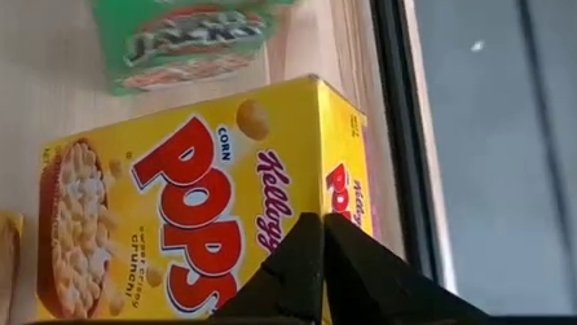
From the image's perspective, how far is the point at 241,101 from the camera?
0.123 metres

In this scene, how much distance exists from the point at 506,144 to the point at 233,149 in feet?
5.398

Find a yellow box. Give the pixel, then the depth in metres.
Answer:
[188,210], 0.130 metres

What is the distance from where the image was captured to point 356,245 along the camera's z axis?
0.084 m

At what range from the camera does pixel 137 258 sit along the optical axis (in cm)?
13.9

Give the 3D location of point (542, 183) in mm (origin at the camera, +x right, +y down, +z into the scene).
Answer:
(960, 78, 1580)

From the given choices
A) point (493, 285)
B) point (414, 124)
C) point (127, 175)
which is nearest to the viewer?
point (127, 175)

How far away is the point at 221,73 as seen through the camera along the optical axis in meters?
0.236

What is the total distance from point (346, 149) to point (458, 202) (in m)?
1.433

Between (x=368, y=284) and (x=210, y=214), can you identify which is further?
(x=210, y=214)

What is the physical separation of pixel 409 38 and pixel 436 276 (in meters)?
0.184

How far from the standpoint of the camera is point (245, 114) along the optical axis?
0.122 m

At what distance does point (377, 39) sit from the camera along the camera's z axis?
12.87 inches

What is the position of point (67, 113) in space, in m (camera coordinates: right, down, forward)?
(-0.114, -0.026, 0.215)

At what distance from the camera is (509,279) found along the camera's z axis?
1.464 meters

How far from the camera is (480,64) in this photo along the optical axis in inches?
61.39

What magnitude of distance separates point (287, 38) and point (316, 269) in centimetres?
21.4

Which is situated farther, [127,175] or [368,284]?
[127,175]
